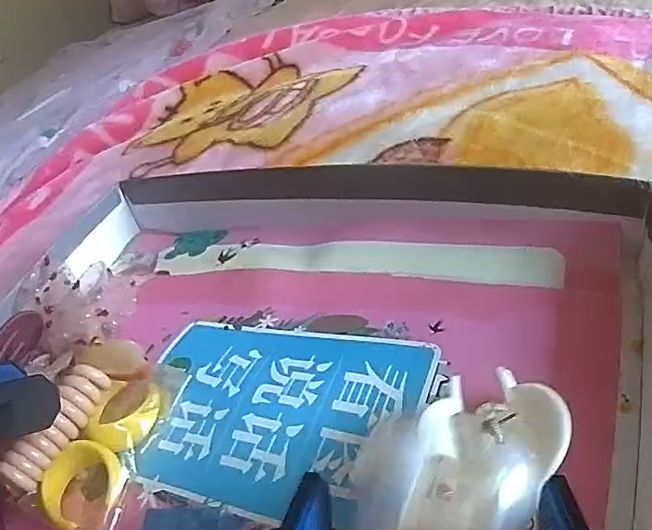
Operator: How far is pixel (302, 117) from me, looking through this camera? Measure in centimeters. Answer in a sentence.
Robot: From the lens, pixel (302, 117) is about 43.7 cm away.
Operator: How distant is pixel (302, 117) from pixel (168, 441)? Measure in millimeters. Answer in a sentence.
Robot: The vector from pixel (168, 441) to pixel (302, 117) has a length of 295 mm.
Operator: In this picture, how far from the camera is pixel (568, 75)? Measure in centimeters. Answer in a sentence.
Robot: The z-distance from the camera to pixel (568, 75) is 40.7 cm.
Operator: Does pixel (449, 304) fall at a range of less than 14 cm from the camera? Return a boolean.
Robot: false
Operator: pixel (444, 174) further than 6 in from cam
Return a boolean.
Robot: true
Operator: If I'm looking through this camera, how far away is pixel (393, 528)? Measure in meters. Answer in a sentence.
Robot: The estimated depth of pixel (393, 528) from the camera is 0.106 m.
